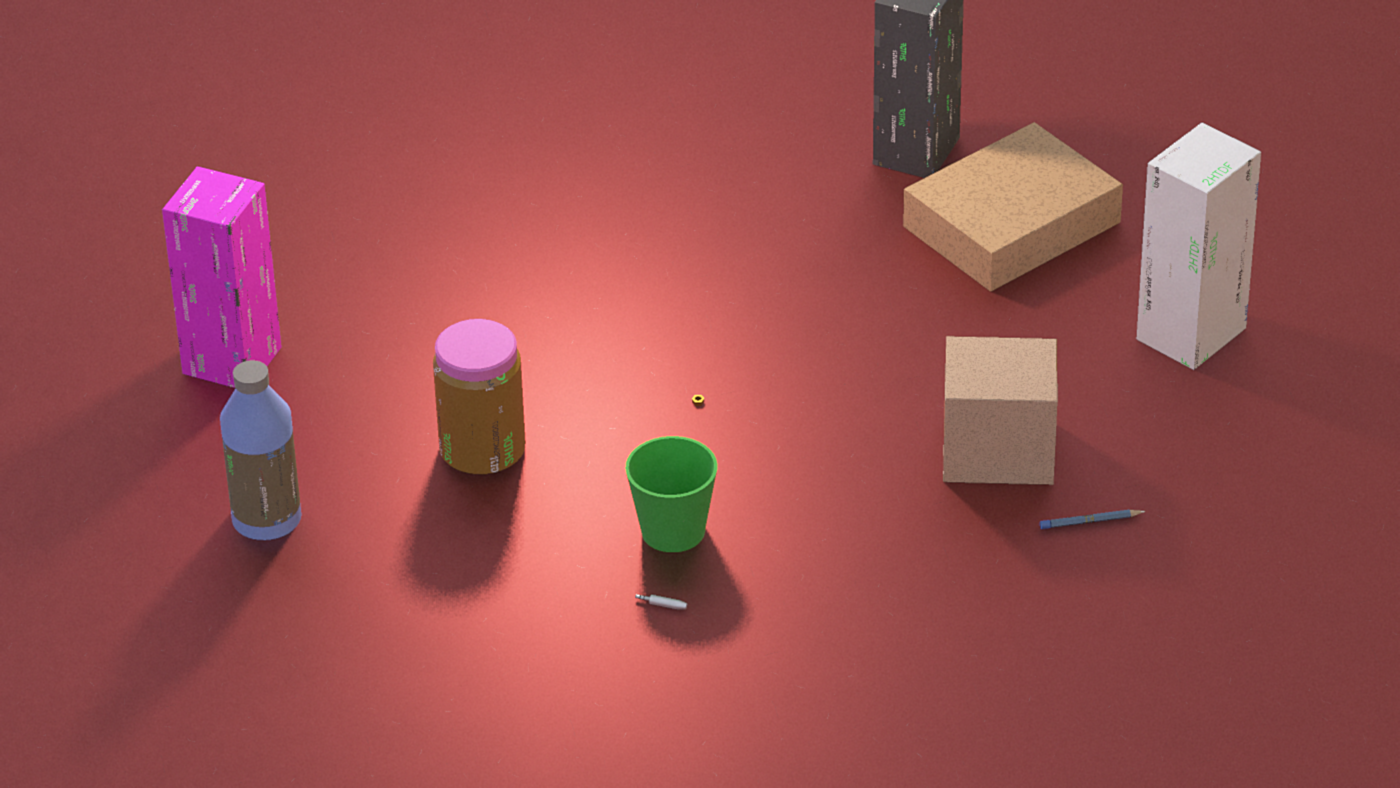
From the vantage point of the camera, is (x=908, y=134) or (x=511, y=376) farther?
(x=908, y=134)

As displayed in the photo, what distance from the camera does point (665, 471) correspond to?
3805mm

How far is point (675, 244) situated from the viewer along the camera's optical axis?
411.4 centimetres

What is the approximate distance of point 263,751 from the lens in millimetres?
3611

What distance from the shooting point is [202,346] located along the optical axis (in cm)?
394.7

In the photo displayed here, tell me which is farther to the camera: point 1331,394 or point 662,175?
point 662,175

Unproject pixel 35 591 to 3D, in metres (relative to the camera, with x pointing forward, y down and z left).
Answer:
(3.764, 0.172, 0.579)

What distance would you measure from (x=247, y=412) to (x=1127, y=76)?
41.46 inches

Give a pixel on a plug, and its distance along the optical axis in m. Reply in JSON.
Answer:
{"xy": [663, 601], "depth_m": 3.731}

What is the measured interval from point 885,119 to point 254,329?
65.7 cm

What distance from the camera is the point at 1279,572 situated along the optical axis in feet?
12.322

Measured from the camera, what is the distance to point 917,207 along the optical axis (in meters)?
4.093

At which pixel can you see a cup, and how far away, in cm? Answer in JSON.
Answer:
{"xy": [672, 490], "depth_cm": 381.6}

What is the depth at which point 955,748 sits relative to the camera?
3601mm

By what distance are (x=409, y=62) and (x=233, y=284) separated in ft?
1.751

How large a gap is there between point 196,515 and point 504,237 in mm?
468

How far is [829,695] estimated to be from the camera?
3.651 m

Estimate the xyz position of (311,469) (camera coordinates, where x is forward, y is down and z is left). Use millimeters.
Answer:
(3879, 68, 349)
